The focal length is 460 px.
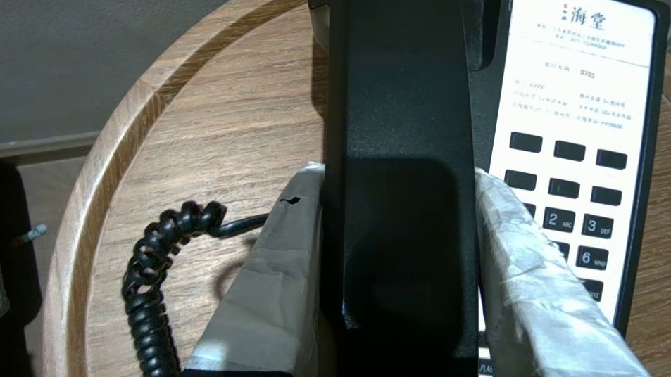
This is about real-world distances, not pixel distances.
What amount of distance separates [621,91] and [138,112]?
0.796 feet

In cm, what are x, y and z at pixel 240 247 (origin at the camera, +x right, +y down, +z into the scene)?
(-4.9, 3.1, 23.7)

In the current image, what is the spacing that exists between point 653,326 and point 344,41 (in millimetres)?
279

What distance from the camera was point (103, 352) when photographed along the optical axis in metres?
0.222

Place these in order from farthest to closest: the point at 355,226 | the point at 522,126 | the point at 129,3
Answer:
the point at 129,3
the point at 522,126
the point at 355,226

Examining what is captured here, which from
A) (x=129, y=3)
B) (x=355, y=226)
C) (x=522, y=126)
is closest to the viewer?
(x=355, y=226)

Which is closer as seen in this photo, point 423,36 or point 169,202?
point 423,36

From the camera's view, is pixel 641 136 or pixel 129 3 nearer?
pixel 641 136

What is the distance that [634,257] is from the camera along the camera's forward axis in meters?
0.216

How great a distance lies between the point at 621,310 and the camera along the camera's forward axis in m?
0.212

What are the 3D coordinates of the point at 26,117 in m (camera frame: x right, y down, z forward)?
(-0.418, -0.096, 0.633)

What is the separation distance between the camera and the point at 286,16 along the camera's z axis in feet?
0.846

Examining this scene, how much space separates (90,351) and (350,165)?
0.629 feet

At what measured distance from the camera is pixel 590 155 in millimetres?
220

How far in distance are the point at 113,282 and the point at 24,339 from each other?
664mm

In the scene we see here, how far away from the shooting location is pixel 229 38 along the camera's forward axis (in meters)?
0.249

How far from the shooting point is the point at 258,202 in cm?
24.1

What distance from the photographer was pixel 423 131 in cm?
10.2

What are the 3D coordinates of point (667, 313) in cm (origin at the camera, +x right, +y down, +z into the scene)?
(20.7, 7.8, 27.1)

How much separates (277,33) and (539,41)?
0.137 meters

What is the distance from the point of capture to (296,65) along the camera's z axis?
25.4 centimetres

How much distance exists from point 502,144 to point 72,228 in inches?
8.24

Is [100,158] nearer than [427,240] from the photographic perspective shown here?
No
